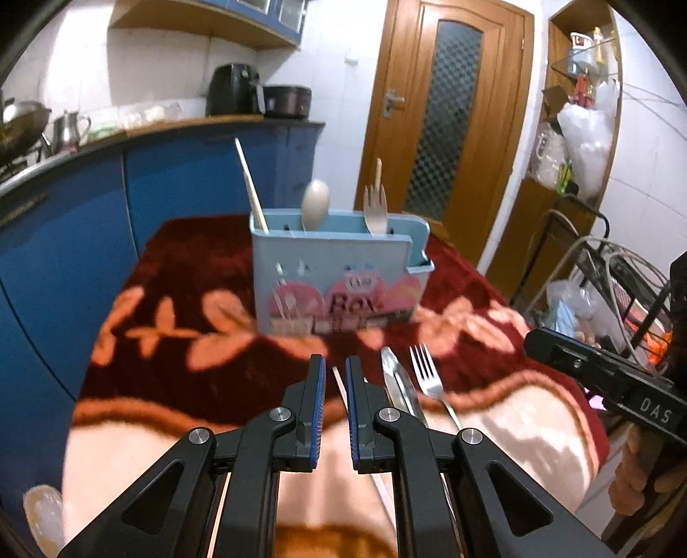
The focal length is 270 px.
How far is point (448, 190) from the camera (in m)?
1.358
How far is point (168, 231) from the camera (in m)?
0.413
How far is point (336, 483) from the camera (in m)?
0.153
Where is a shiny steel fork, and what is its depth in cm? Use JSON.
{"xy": [423, 365], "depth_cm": 25.0}
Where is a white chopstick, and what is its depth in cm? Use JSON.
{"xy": [256, 208], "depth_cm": 22.8}
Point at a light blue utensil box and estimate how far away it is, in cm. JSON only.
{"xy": [339, 277], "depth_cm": 24.0}
